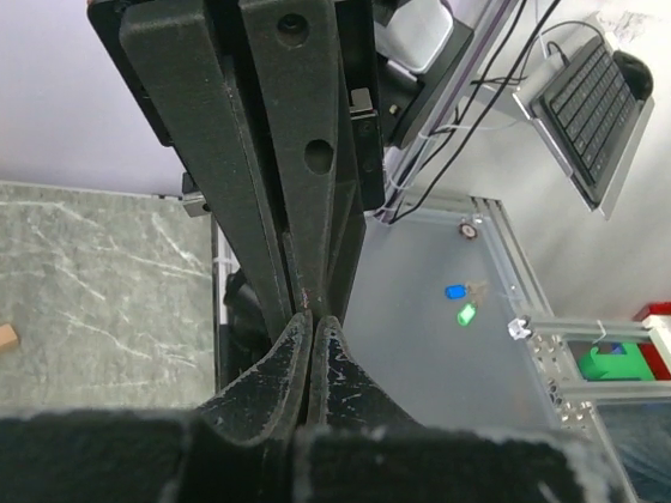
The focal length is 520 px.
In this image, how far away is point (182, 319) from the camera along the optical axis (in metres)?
0.69

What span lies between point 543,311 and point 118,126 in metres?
0.75

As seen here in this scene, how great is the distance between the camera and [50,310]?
64.1 cm

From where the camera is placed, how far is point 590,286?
68.36 inches

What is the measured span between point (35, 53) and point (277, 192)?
650 mm

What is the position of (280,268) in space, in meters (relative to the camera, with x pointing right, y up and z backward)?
(-0.016, -0.005, -0.149)

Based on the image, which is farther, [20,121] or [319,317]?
[20,121]

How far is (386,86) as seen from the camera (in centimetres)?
48.2

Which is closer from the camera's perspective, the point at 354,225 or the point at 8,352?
the point at 354,225

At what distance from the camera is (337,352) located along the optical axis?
0.11 meters

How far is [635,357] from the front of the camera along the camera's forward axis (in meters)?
0.91

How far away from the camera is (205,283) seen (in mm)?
736

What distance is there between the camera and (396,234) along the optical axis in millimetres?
924

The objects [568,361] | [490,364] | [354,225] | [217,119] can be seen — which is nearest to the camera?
[217,119]

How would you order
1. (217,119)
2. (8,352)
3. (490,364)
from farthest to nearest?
(490,364), (8,352), (217,119)

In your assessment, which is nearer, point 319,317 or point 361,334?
point 319,317

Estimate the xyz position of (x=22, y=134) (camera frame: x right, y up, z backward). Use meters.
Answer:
(-0.440, 0.164, -0.729)

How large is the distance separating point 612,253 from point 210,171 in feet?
5.59

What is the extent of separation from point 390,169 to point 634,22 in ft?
1.74

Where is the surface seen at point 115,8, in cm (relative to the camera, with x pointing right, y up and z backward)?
(-5.3, 5.9, -12.6)

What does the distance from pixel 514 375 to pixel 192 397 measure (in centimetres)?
49.0

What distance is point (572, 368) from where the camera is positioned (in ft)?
2.78

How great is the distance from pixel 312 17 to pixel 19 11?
0.64 meters
